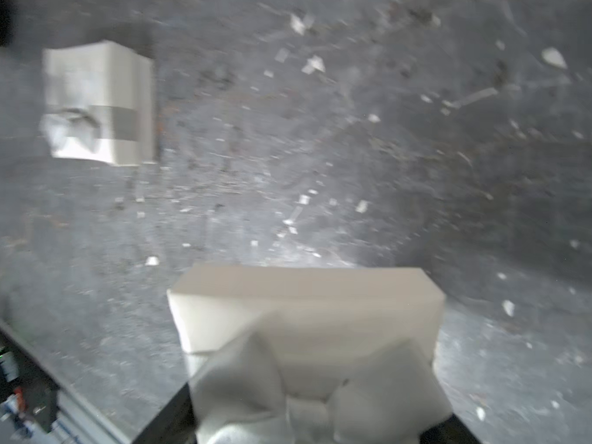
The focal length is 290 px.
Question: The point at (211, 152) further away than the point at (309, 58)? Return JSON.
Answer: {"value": true}

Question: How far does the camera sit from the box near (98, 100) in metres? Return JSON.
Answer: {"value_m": 0.202}

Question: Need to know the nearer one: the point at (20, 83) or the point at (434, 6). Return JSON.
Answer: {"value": "point at (434, 6)"}

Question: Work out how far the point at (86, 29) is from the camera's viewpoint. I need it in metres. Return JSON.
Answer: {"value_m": 0.259}

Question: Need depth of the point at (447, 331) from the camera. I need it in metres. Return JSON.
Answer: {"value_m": 0.151}

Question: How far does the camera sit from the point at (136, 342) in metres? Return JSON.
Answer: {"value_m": 0.283}

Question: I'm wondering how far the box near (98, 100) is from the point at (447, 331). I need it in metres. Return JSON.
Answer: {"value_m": 0.252}

